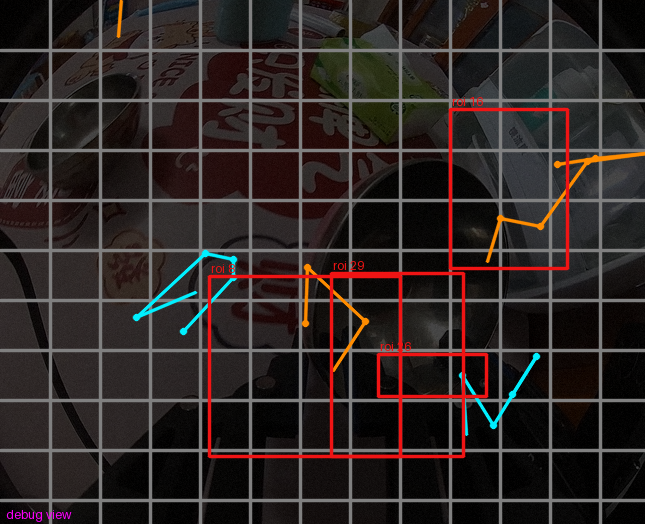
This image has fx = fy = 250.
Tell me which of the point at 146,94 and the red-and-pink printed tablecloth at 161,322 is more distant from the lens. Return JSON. {"estimate": "point at 146,94"}
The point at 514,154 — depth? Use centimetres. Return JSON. {"estimate_cm": 14.1}
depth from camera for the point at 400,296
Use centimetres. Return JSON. {"estimate_cm": 15.0}
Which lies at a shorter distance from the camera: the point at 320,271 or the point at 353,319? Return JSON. {"estimate": "point at 320,271"}
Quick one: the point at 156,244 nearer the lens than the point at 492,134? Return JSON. {"estimate": true}
